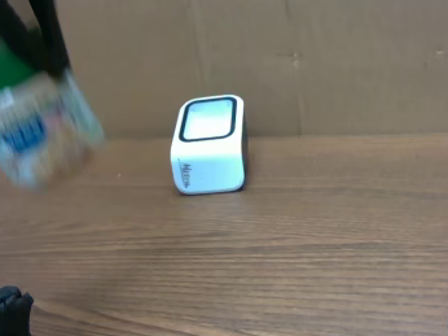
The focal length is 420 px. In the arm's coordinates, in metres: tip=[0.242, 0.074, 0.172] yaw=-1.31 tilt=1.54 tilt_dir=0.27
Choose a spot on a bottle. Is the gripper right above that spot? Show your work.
Bottle: at (23, 110)
Going straight down, the gripper lands: below the image
Gap right in the image ≈ -0.126 m
Gap up in the image ≈ 0.147 m
Image right, in the arm's axes = (cos(yaw), sin(yaw)) = (cos(-1.31), sin(-1.31)) = (0.258, -0.966)
Image up, in the arm's axes = (-sin(yaw), cos(yaw)) = (0.966, 0.258)
Move = gap right · image right + gap up · image up = -0.126 · (0.258, -0.966) + 0.147 · (0.966, 0.258) = (0.109, 0.160) m
Goal = tip + move = (0.242, 0.074) + (0.109, 0.160) = (0.351, 0.234) m
Distance to move = √(0.109² + 0.160²) = 0.194 m
Lined up (within 0.02 m)? 0.194 ≥ 0.02, so no
